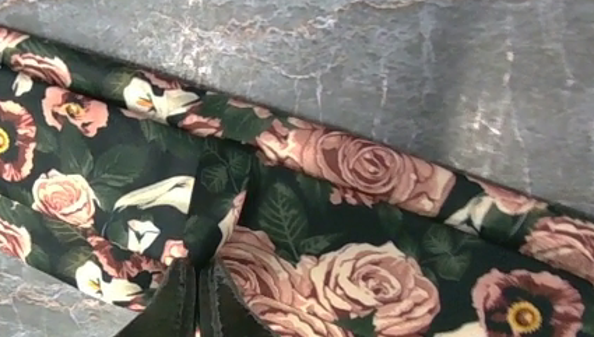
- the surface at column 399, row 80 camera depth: 5.7 in
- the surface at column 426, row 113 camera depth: 5.7 in
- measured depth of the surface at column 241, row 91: 5.9 in
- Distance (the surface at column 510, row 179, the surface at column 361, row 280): 1.6 in
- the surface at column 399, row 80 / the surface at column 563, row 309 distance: 2.4 in
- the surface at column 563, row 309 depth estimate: 5.5 in
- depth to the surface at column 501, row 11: 5.4 in
